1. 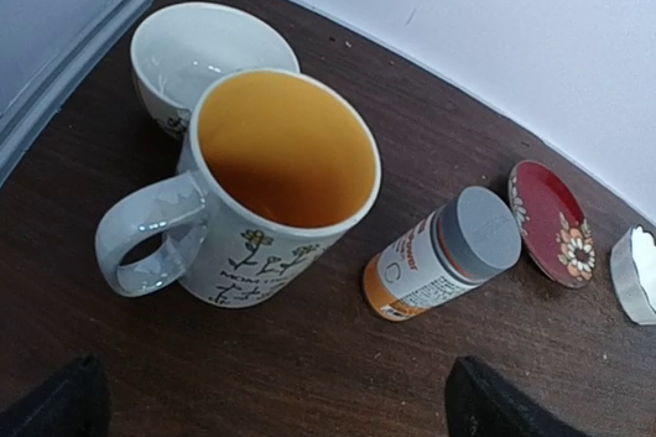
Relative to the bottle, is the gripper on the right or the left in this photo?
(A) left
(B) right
A

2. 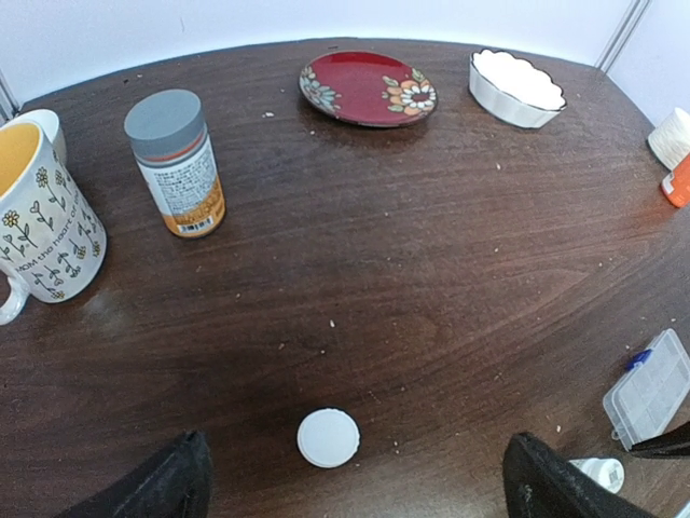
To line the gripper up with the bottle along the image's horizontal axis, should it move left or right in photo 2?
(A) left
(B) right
A

